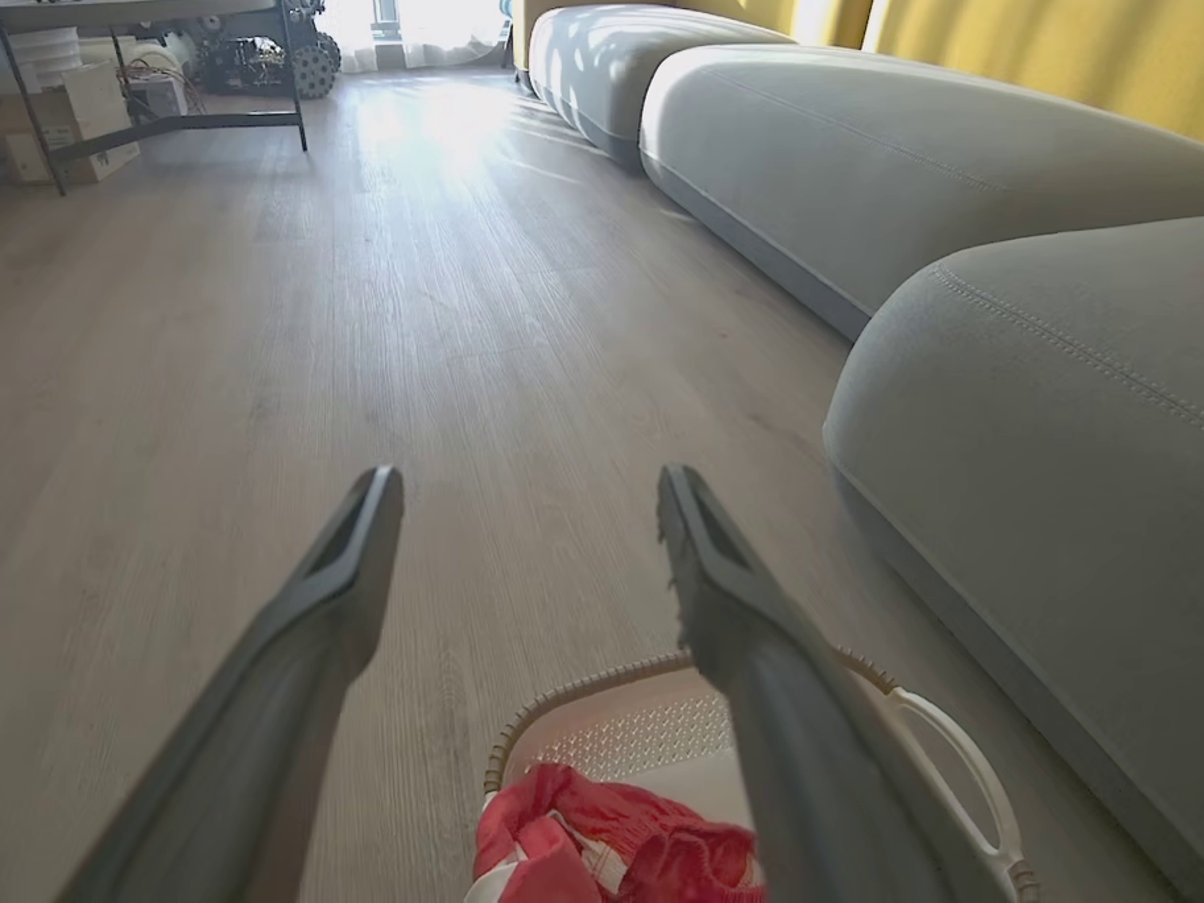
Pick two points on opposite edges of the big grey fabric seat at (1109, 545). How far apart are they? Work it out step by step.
Real size: about 47.5 cm
Opposite edges: (1109, 230), (1109, 807)
Size in pixels = 807 - 230 = 577 px
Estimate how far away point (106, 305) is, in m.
1.246
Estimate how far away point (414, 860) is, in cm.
48.8
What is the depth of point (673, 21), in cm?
192.1
